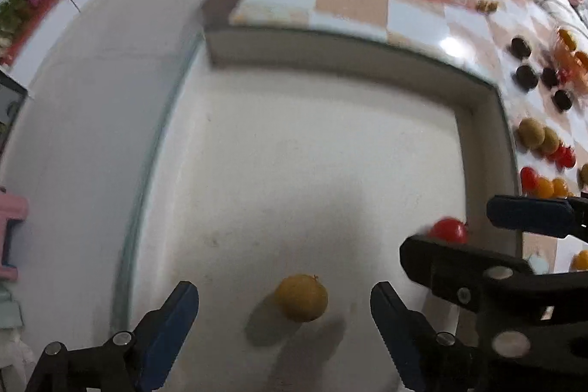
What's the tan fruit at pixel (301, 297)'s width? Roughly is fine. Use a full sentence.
From the image, the width of the tan fruit at pixel (301, 297) is estimated at 22 millimeters.
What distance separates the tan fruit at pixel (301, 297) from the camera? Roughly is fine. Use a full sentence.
The range from the camera to the tan fruit at pixel (301, 297) is 112 millimeters.
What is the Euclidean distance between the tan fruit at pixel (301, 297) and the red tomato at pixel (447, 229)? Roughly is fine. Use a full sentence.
The segment joining the tan fruit at pixel (301, 297) and the red tomato at pixel (447, 229) has a length of 90 millimeters.
